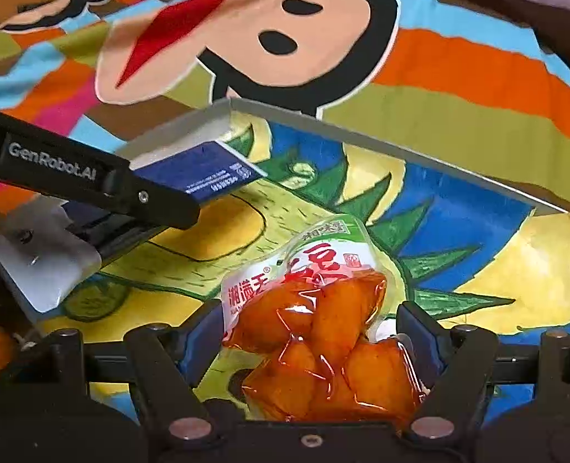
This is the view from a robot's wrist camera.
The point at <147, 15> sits 39.6 centimetres from the camera.
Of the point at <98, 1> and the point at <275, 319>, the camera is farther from the point at <98, 1>.
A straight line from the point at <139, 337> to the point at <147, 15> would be 42.0 centimetres long.
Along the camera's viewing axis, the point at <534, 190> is 28.2 centimetres out.
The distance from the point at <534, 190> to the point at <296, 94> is 23.7 centimetres.
